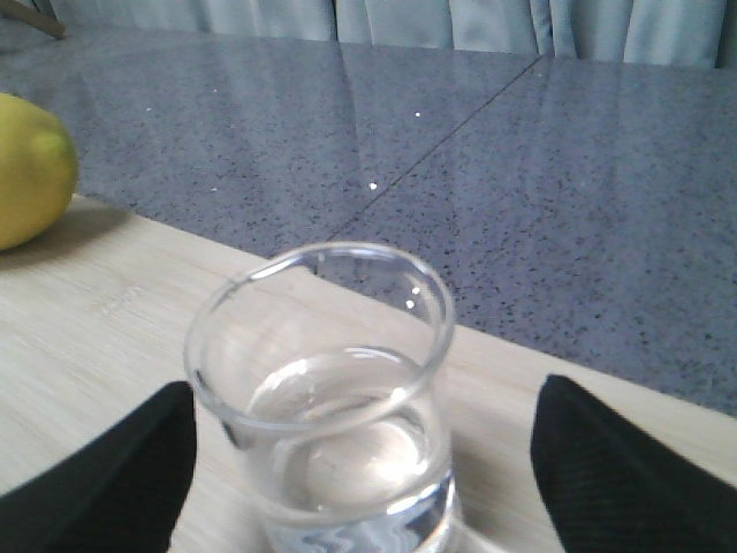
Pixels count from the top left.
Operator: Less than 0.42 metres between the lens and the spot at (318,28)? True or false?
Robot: false
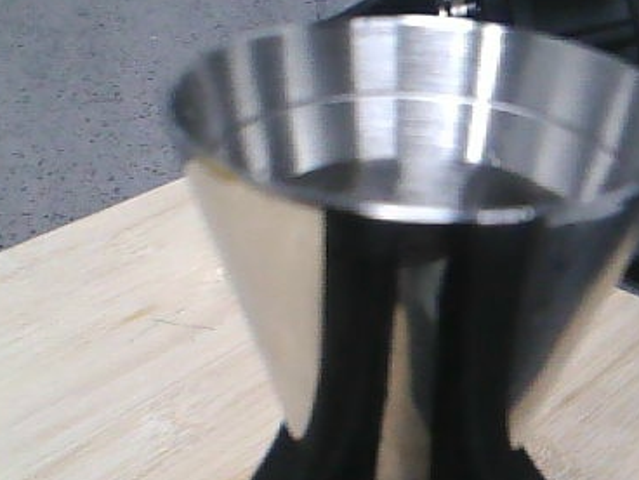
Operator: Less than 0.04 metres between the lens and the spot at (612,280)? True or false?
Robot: false
